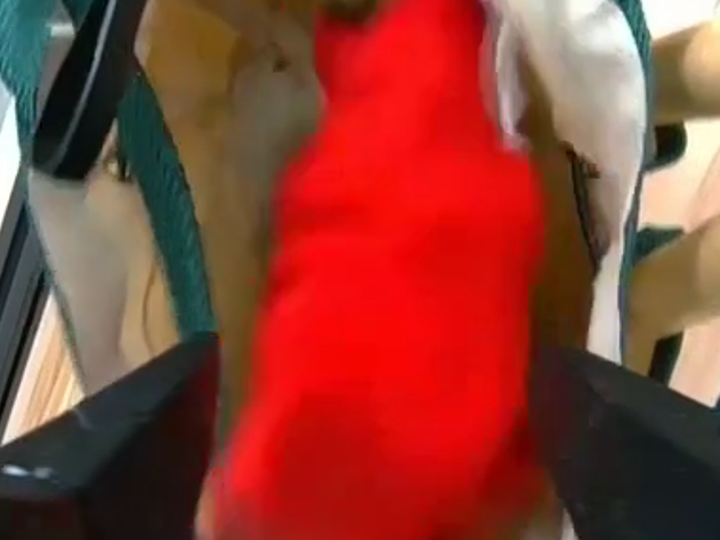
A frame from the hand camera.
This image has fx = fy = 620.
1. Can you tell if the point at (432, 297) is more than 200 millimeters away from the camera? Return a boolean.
false
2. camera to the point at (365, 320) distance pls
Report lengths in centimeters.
10.6 centimeters
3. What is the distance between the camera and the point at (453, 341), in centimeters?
10.6 centimeters
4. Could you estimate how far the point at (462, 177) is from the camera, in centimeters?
10.9 centimeters
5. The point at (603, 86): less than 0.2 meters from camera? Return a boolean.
true
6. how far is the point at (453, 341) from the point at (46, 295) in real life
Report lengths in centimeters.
22.7 centimeters
